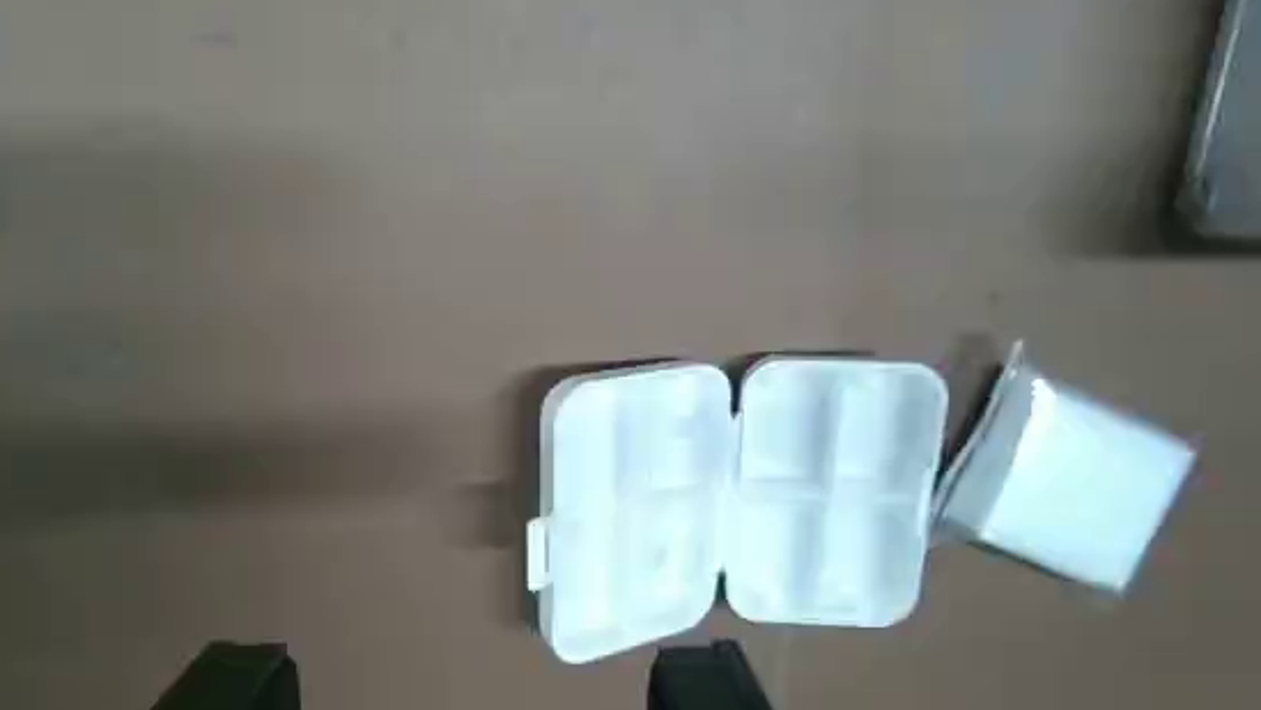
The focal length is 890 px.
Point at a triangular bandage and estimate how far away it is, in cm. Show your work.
Position in the image: (1092, 481)
Opposite edges: (1021, 556), (1107, 404)
Apparent size = sqrt((1107 - 1021)^2 + (556 - 404)^2) = 175 px
Real size: about 7.3 cm
Depth = focal length * real size / apparent size = 890 * 7.3 / 175 = 37.1 cm
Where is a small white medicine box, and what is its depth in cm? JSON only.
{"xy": [839, 495], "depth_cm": 35.1}
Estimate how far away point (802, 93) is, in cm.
31.8
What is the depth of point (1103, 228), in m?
0.361
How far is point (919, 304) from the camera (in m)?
0.353
